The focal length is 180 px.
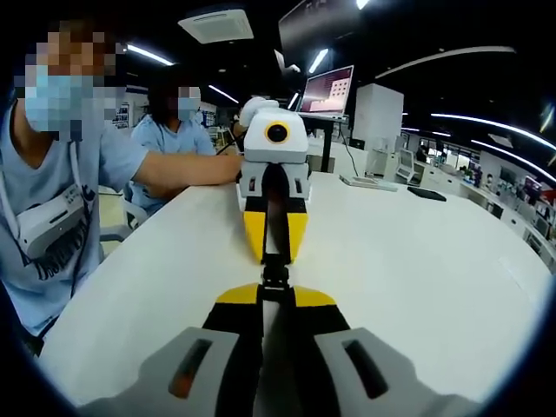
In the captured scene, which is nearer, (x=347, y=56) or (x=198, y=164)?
(x=198, y=164)

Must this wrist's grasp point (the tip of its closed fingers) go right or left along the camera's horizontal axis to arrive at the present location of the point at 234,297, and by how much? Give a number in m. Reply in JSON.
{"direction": "left", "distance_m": 0.035}

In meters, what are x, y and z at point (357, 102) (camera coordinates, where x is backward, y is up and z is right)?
(-4.418, 3.074, 2.362)

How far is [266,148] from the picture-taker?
181 millimetres

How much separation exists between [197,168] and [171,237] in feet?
0.626

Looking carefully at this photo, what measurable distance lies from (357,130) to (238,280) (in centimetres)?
544.5

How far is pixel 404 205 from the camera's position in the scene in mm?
331

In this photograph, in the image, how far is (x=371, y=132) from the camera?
158.55 inches

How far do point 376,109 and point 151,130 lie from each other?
5049 millimetres

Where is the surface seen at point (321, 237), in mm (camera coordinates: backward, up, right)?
(-203, -35, 51)

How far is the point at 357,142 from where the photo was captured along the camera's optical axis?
4489 mm

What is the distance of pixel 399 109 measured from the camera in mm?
3676

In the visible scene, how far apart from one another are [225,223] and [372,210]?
239 millimetres

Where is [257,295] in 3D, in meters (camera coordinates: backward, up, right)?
(-0.095, -0.050, -0.011)

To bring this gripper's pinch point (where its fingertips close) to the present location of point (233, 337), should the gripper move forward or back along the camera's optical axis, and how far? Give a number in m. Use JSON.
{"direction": "back", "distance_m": 0.072}

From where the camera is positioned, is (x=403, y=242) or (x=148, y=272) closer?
(x=148, y=272)

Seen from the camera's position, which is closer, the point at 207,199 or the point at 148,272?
the point at 148,272

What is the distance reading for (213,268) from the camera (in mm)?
144

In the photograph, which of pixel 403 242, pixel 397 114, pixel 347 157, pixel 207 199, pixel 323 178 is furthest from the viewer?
pixel 397 114

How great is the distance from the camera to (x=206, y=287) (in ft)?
0.405

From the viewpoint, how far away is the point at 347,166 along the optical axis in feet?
6.217

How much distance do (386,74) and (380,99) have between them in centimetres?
85.4

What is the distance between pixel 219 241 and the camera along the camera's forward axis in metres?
0.181

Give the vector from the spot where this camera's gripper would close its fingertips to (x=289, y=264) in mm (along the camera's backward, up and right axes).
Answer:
(-31, 4, 0)

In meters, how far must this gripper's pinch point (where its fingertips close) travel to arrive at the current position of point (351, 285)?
0.052

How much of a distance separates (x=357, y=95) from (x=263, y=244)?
5.905 meters

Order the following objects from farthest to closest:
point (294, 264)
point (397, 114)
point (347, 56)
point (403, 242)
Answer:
point (397, 114) > point (347, 56) > point (403, 242) > point (294, 264)
